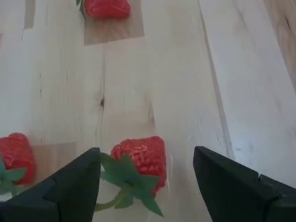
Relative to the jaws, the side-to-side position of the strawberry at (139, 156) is 0.004 meters to the left.
